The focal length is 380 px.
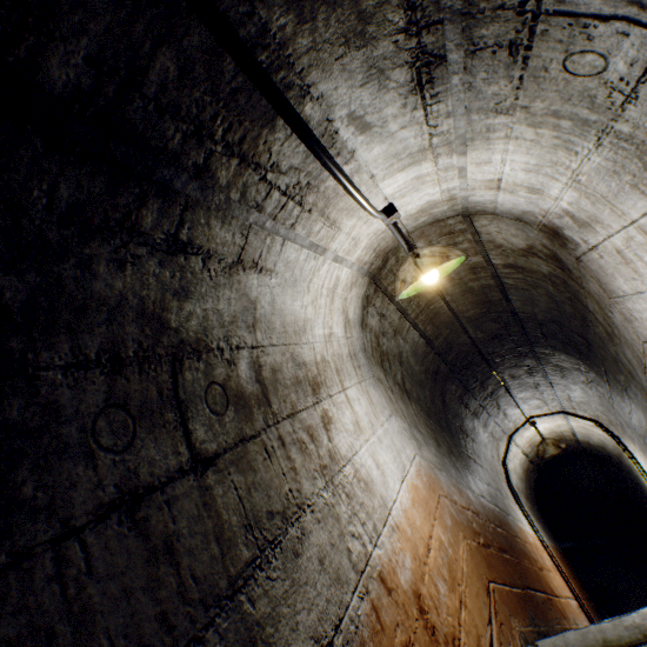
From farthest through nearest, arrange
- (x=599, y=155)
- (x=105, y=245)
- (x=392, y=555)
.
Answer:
(x=392, y=555)
(x=599, y=155)
(x=105, y=245)

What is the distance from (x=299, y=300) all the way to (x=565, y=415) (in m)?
5.53

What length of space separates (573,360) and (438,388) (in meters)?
1.53

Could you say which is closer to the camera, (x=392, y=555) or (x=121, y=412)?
(x=121, y=412)

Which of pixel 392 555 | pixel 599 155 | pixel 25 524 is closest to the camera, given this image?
pixel 25 524

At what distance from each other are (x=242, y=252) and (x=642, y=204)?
160 centimetres

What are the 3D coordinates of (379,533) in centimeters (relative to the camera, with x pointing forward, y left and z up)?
(181, -27, -99)

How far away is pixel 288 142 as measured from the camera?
1.27 m

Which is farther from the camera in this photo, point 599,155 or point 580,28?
point 599,155

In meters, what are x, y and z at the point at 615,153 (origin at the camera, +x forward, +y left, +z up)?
(1.33, -1.08, 0.63)

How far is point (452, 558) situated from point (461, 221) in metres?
2.32

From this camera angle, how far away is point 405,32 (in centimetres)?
102

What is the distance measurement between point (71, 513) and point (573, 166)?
2080 millimetres

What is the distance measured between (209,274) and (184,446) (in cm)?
55

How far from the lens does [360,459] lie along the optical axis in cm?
207

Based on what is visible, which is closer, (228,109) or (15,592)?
(15,592)

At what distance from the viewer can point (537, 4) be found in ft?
2.98

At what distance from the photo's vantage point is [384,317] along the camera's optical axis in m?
3.30

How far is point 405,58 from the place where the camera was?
1120 mm

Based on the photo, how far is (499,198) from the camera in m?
2.34

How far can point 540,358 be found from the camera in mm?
4351

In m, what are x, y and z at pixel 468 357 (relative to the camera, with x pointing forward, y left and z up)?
(4.24, -1.65, -0.37)

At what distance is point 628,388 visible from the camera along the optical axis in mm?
3345
